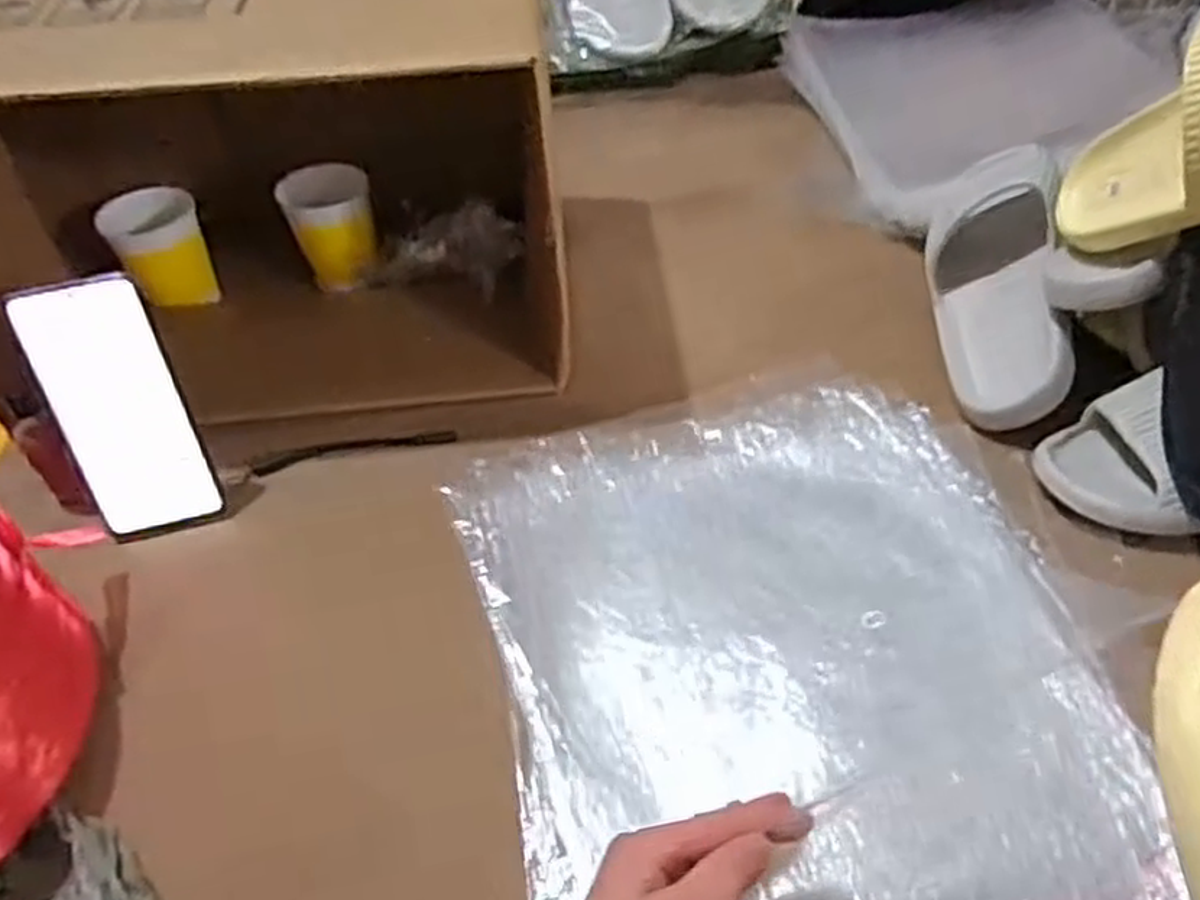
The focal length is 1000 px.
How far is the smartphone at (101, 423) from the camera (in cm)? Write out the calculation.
Edges: (62, 284), (173, 531)
Physical span across the line of sight ≈ 16.6 cm
Span in pixels = √((173 - 62)² + (531 - 284)²) = 271 px
Depth = focal length × physical span / span in pixels = 1000 × 16.6 / 271 = 61.3 cm
